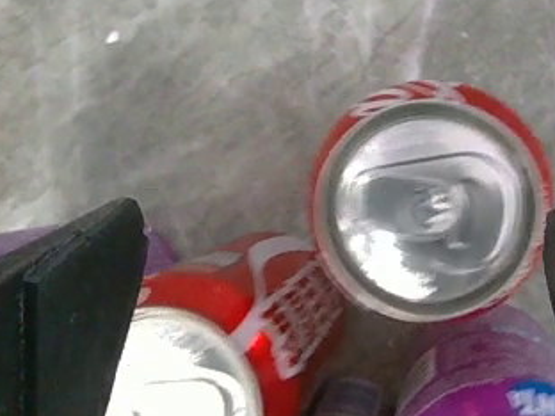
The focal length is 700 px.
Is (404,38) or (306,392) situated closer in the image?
(306,392)

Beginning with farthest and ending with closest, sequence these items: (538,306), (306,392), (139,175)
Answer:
1. (139,175)
2. (538,306)
3. (306,392)

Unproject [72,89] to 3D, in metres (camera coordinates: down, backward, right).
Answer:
(-0.052, -0.313, -0.088)

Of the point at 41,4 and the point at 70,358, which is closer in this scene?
the point at 70,358

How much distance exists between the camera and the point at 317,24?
0.284 m

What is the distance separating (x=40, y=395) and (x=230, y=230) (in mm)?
192

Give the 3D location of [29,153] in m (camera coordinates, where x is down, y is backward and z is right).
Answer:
(-0.025, -0.321, -0.108)

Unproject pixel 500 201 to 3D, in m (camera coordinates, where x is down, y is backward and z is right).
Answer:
(-0.001, -0.165, 0.054)

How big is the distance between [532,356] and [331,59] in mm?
143

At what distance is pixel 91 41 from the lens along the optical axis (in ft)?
1.014

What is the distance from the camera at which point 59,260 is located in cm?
11.6

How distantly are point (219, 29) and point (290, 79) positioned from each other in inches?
1.47

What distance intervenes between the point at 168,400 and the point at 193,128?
141 mm

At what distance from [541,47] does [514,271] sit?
0.436ft

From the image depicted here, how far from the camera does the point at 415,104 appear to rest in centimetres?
17.1

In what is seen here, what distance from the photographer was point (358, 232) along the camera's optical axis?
0.567ft

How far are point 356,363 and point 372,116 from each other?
147 mm

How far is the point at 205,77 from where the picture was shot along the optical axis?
29.8 centimetres

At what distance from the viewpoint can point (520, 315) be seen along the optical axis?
26.3 centimetres

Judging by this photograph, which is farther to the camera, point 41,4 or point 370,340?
point 41,4

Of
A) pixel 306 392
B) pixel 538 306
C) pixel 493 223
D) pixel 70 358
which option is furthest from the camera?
pixel 538 306

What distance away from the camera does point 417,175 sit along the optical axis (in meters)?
0.169

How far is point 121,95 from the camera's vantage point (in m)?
0.308
